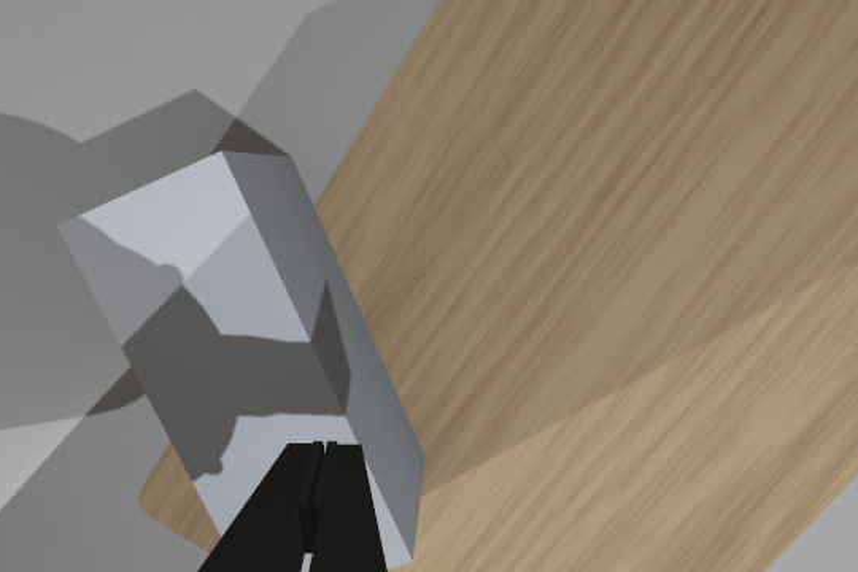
### Would a 6 cm advance of the TCP along its approach vector fall short of the point at 337,86? Write 1 for yes and 0 for no.
1

### For a straight-on approach to the point at 235,369, what lateral and vertical repositioning does the gripper need first?
3.2 cm left and 0.0 cm up.

### Tell me the sideways offset of the block located at 247,332 relative to the end effector.
2.9 cm left.

### Please say if the point at 637,415 is on the left or right of the tool.
Right.

### fingertips to the block located at 247,332, forward component along the approach axis only?
4.0 cm.

### Going 20 cm along the direction the fingers point: short of the point at 637,415 still? Write 1 for yes and 0 for no.
0

